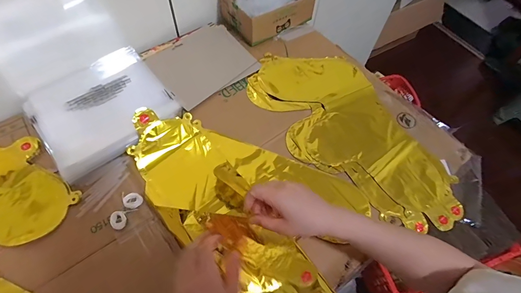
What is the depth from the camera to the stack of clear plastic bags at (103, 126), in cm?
54.1
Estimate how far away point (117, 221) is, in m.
0.445
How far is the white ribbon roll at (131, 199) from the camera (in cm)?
46.4
